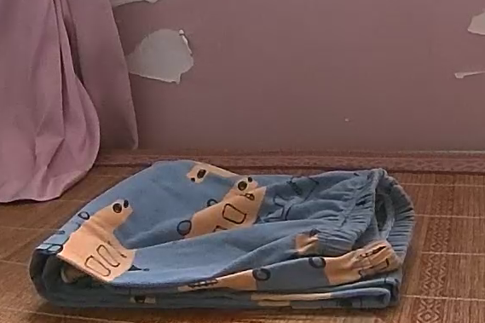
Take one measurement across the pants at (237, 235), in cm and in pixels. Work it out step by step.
Real size ≈ 22.5 cm
Opposite edges: (49, 235), (412, 235)
Size in the image = 412 - 49 = 363 px
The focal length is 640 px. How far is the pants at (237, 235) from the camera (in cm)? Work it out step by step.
Distance = focal length * real size / size in the image = 640 * 22.5 / 363 = 39.7 cm
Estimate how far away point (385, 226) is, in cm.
40.9
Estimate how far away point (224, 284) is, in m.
0.344
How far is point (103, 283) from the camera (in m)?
0.344
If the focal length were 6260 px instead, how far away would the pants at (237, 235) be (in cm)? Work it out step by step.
Distance = focal length * real size / size in the image = 6260 * 22.5 / 363 = 388.0 cm
